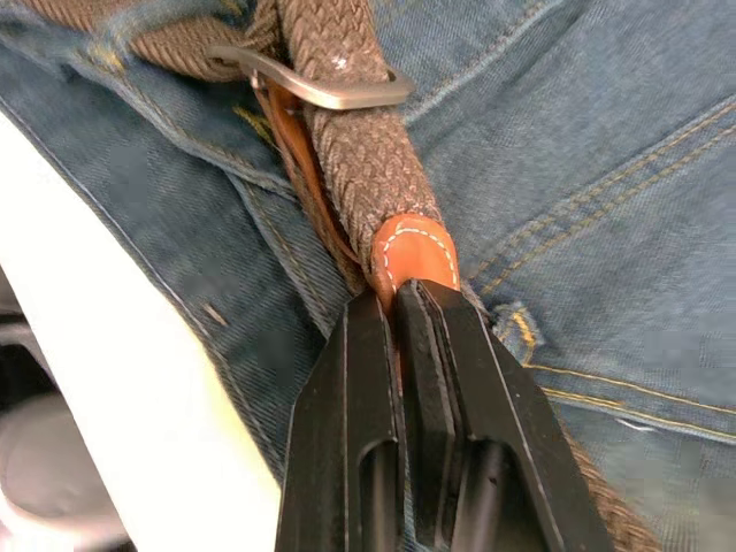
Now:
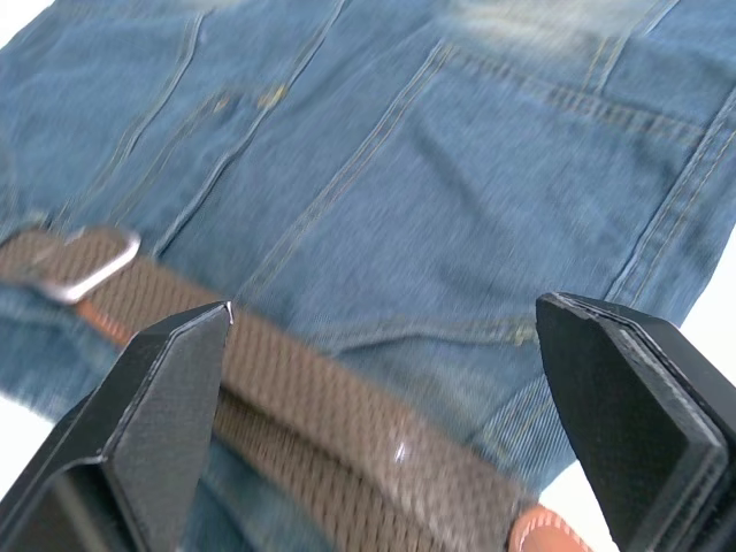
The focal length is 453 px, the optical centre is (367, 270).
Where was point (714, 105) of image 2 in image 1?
out of view
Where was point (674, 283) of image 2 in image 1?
out of view
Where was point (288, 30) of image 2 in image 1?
out of view
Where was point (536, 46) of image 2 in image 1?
out of view
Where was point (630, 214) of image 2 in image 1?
out of view
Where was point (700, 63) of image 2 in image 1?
out of view
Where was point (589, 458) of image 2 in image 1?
on the gripper
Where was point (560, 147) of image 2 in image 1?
out of view
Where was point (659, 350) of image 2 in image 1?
on the gripper
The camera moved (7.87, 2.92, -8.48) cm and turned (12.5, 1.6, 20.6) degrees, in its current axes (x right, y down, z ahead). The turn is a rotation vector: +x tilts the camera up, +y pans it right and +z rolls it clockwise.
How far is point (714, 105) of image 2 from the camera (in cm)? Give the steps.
Match in image 1: out of view, so can't triangulate
Depth ≈ 21.3 cm
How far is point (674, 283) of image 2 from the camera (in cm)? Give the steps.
Match in image 1: out of view, so can't triangulate
Depth ≈ 18.5 cm
